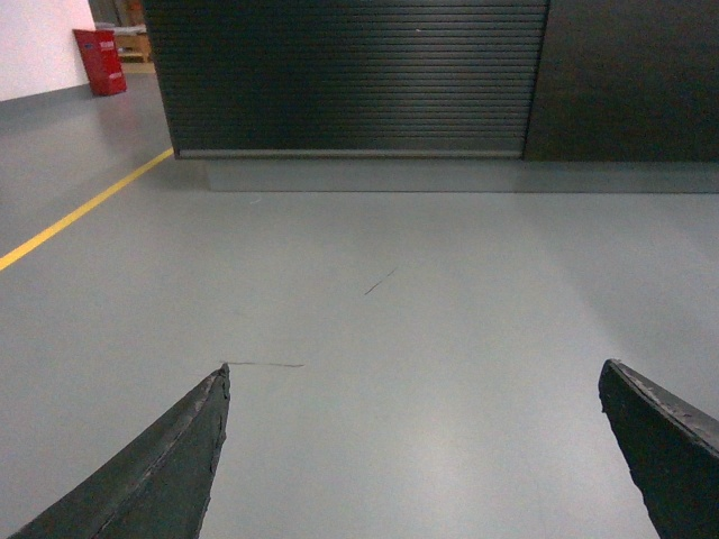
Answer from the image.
[request] what is distance of the checkout near 349,73 to the camera
[reply] around 1.59 meters
[request] what is distance of the point at 185,148 to the camera
[reply] around 1.76 meters
[request] what is distance of the point at 660,482 to the camera
[reply] around 0.08 meters
